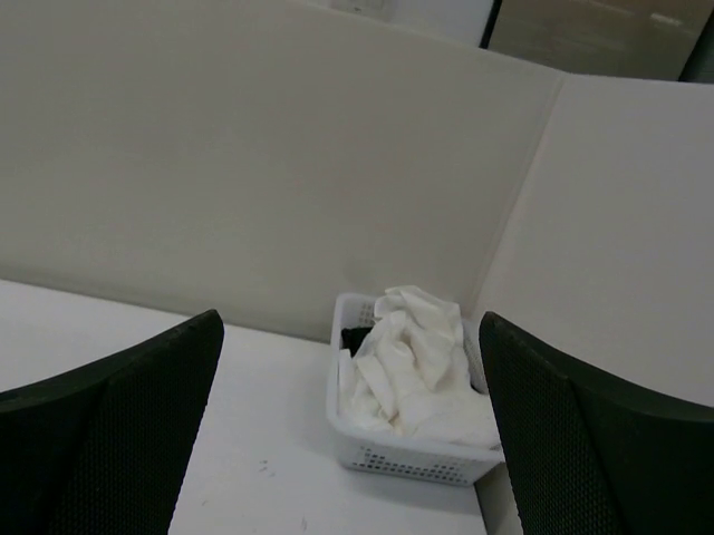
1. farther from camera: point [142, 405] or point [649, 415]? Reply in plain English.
Point [142, 405] is farther.
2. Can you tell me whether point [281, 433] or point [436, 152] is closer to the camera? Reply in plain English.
point [281, 433]
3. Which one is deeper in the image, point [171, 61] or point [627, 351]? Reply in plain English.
Point [171, 61] is further.
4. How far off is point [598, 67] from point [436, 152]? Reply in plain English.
About 1.798 meters, straight-line.
